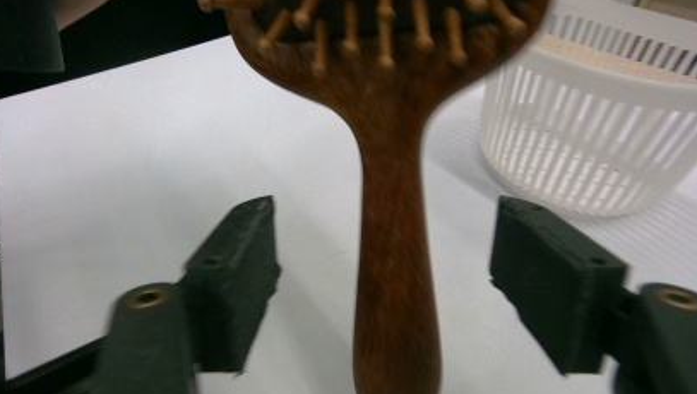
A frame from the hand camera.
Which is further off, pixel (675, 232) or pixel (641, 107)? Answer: pixel (675, 232)
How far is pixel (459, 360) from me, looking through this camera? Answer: about 17.6 cm
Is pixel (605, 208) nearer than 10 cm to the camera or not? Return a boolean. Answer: false
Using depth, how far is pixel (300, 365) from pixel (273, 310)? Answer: about 3.4 cm
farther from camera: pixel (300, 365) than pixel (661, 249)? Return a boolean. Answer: false
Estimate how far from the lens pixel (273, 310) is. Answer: about 20.1 cm
